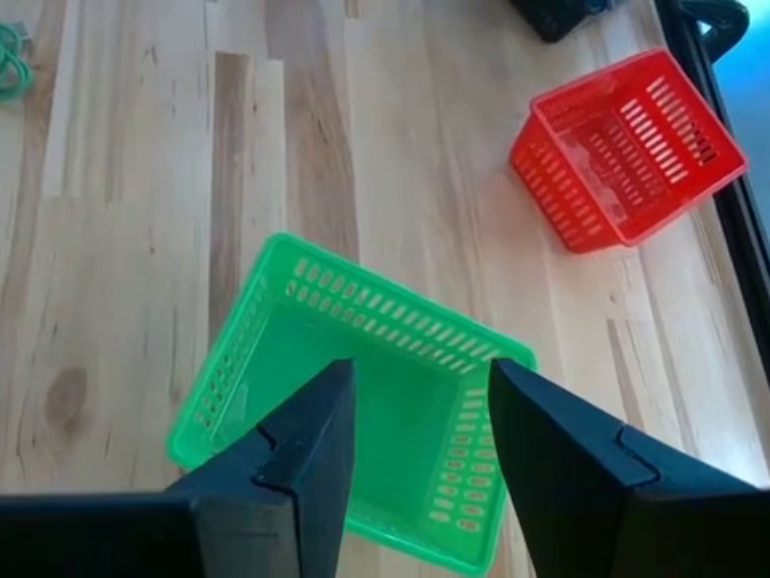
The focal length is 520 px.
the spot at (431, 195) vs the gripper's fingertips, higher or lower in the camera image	higher
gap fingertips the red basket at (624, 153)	387 mm
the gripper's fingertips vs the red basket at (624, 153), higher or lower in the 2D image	lower
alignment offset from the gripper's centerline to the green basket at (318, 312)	left 45 mm, down 59 mm
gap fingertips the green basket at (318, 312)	189 mm
